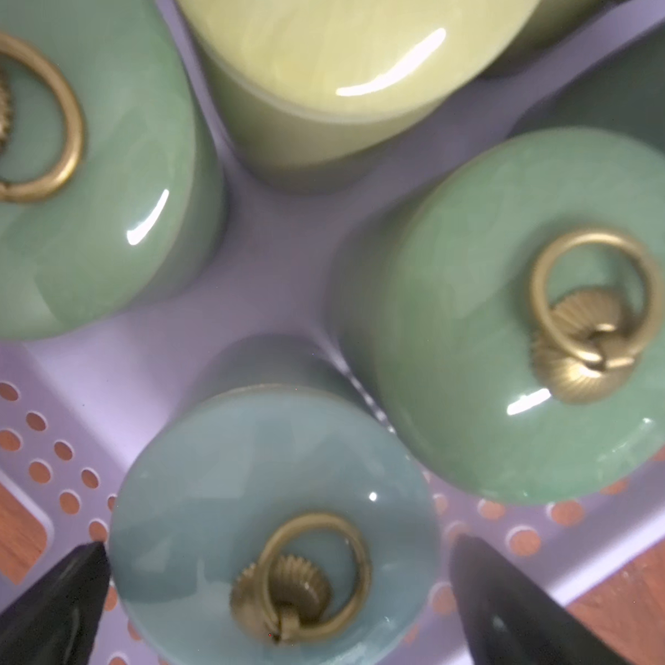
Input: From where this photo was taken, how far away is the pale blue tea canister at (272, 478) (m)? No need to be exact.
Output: Roughly 0.08 m.
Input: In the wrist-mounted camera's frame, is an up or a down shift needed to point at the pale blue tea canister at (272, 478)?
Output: Move the hand up.
